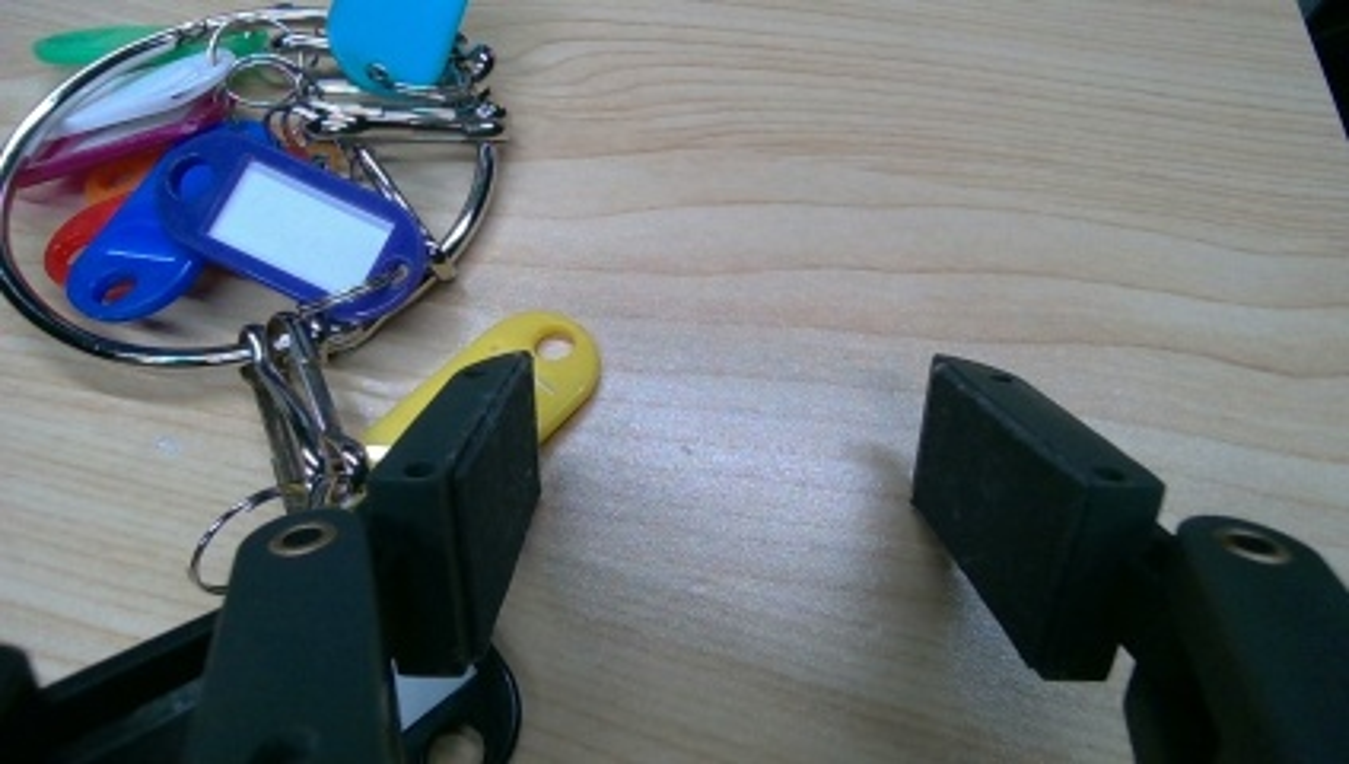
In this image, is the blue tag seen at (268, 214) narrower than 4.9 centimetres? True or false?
true

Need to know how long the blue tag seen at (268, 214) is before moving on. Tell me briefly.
4.8 centimetres.

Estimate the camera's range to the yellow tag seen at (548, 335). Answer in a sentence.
Its depth is about 12.1 centimetres.

